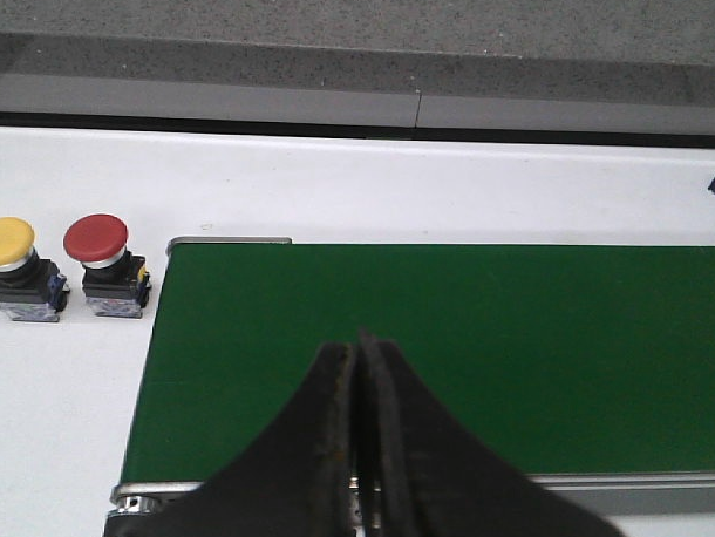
What's nearer the camera in this picture, the point at x=551, y=379 or the point at x=552, y=257?
=> point at x=551, y=379
From this vantage point, how far off is the point at x=186, y=258? (Unit: cm) Digits only.
=> 36.0
Guess how far the point at x=176, y=468 is from the lens. (Unit: cm) Digits only.
=> 28.3
Given the point at x=681, y=324 and the point at x=462, y=224, return the one farther from the camera.
=> point at x=462, y=224
How far away does the point at x=331, y=172 sit from the point where this was shot? (Unit: cm) Digits only.
=> 51.3
